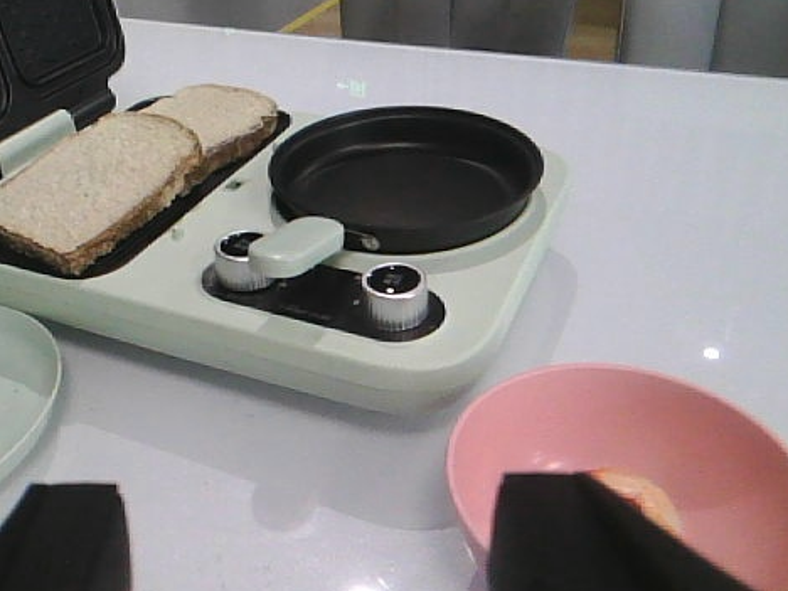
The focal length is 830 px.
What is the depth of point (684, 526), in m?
0.351
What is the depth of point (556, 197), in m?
0.494
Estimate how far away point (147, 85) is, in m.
0.860
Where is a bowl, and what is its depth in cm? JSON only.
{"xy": [581, 416], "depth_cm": 37.1}
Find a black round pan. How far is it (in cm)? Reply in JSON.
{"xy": [416, 179], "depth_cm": 53.2}
